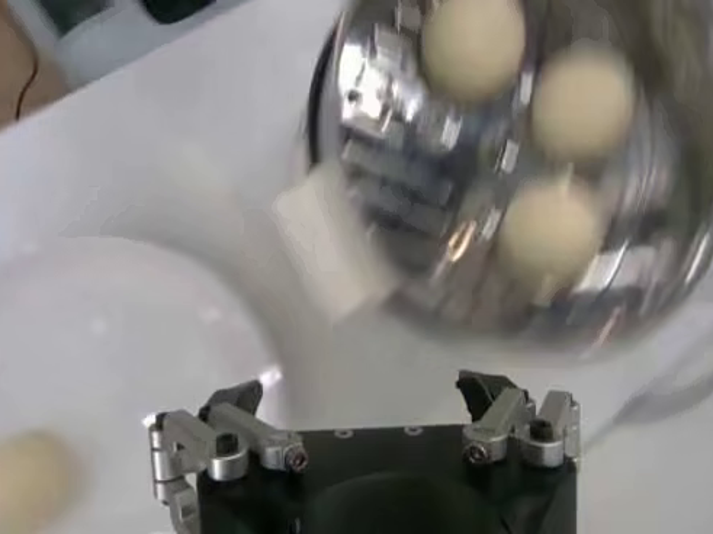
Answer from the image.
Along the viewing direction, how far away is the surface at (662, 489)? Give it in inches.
approximately 21.2in

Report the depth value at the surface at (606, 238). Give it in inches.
approximately 15.1in

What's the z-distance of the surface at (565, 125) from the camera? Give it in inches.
approximately 14.2in

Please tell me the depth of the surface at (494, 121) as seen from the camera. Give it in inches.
approximately 14.6in

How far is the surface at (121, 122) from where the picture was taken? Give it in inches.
approximately 16.9in

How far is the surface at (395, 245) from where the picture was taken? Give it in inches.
approximately 13.8in

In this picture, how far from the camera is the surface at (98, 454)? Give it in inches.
approximately 16.5in

